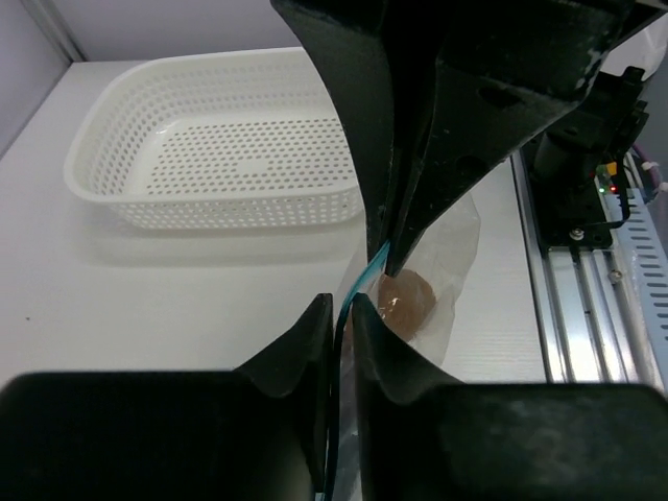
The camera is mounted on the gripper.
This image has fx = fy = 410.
Are the camera and the white basket at [209, 157] separated by more than 820 mm? (yes/no)
no
Which sits closer to the camera, pixel [57, 115] or pixel [372, 238], in this frame?
pixel [372, 238]
Pixel [593, 264] — depth? In mm, please. Just the number.
405
Pixel [97, 110] is it farther from camera than pixel [415, 361]? (yes/no)
yes
what depth is pixel [503, 189] at
In mm, please. Just the number.
466
Find the depth of pixel [156, 347]. In mm, please. Just the number.
401
Measure how far the white basket at [209, 157] and pixel [57, 115] are from each other. In mm, please. Just the number.
296
